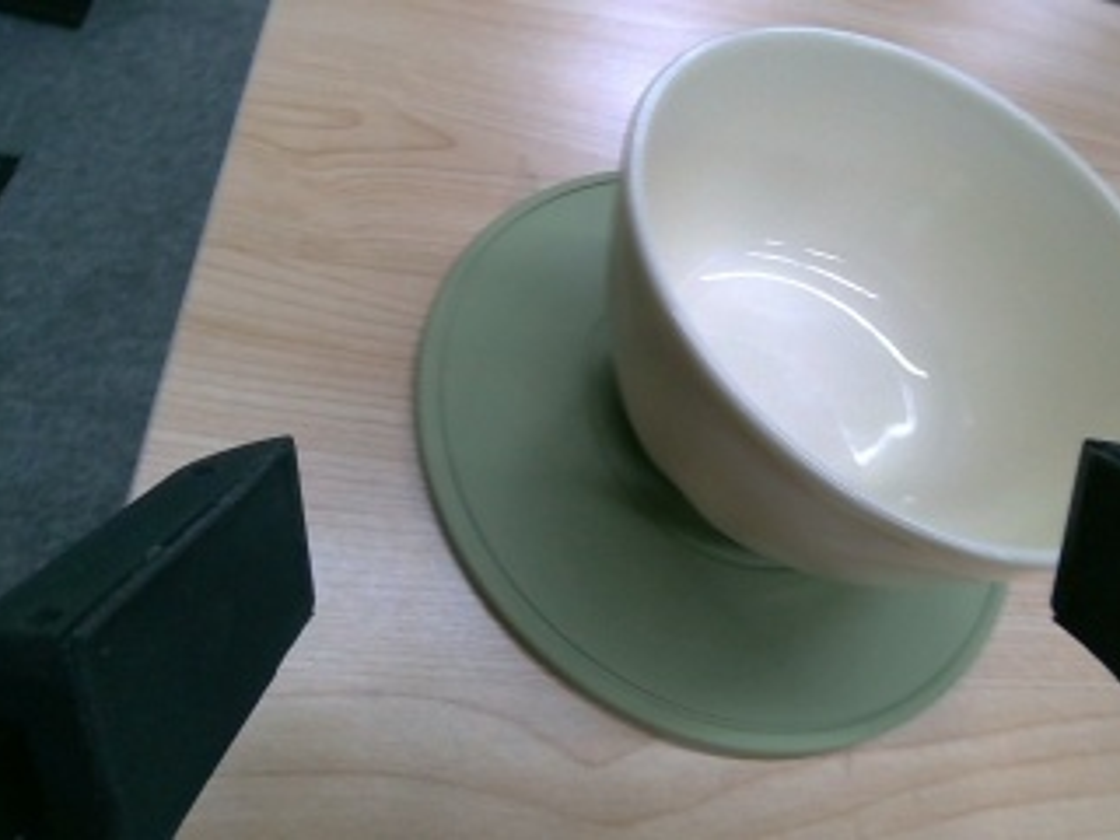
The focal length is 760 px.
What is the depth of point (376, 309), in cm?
17.9
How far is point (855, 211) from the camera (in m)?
0.189
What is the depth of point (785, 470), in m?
0.113
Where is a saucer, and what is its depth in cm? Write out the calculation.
Location: (572, 509)
Edges: (445, 283), (874, 735)
Apparent size = √((874 - 445)² + (735 - 283)²) = 623 px
Real size ≈ 14.0 cm
Depth = focal length × real size / apparent size = 760 × 14.0 / 623 = 17.1 cm
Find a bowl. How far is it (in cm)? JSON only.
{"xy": [901, 295], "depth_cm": 19.1}
